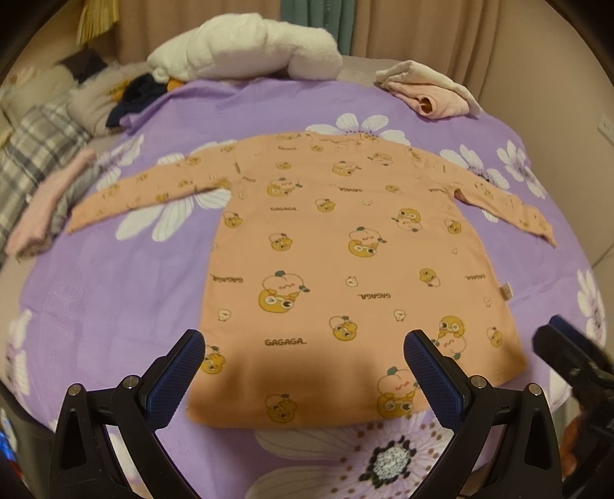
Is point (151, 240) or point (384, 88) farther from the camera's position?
point (384, 88)

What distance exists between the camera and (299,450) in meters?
0.145

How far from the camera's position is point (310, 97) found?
0.479 m

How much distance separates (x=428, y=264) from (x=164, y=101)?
2.212 ft

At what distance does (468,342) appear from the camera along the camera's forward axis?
19.8 cm

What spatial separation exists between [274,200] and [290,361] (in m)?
0.200

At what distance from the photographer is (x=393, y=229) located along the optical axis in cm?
28.2

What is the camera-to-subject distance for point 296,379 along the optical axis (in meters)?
0.178

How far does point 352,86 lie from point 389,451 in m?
0.721

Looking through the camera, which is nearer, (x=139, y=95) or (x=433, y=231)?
(x=433, y=231)

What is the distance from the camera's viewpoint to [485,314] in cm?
21.6

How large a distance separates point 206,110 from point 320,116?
0.278 meters

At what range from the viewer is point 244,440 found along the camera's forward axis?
0.146 metres

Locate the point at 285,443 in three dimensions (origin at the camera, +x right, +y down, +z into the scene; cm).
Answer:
(-1.6, 14.3, 14.8)

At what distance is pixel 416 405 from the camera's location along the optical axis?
0.164 m

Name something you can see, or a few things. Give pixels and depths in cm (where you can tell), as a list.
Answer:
- purple flowered bedspread (115,292): 21.4 cm
- plaid pillow (35,154)
- white blanket roll (246,48)
- pink garment (46,200)

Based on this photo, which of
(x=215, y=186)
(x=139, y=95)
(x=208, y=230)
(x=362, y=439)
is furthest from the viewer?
(x=139, y=95)

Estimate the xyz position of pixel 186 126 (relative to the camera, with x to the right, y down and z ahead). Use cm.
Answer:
(-27.0, -31.0, 42.2)
